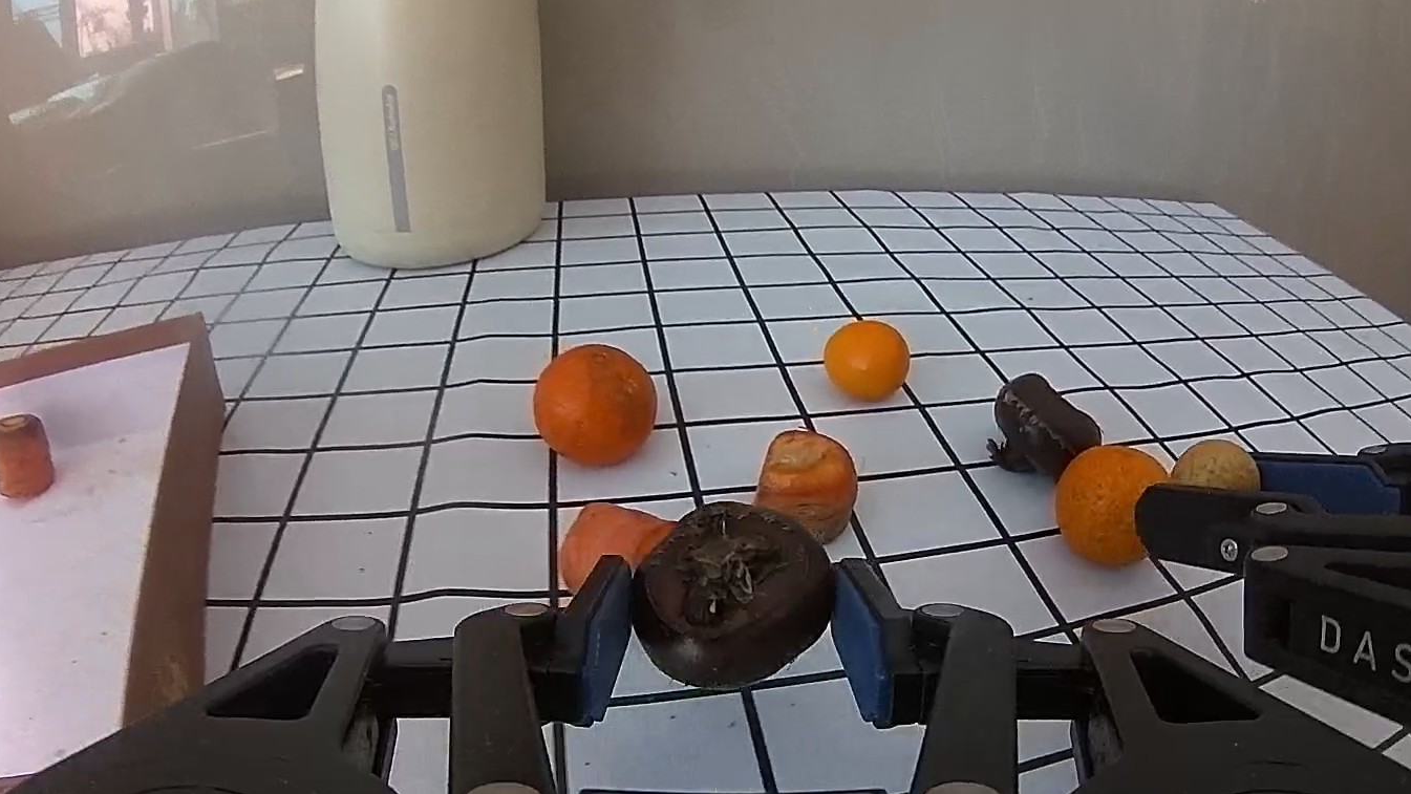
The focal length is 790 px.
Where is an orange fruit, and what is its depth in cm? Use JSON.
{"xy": [597, 399], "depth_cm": 24.6}
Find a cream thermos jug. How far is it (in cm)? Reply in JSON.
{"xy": [428, 44], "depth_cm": 34.4}
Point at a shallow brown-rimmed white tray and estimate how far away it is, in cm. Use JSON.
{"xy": [72, 593], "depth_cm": 17.9}
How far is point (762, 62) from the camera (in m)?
0.506
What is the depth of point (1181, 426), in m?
0.294
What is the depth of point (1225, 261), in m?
0.472
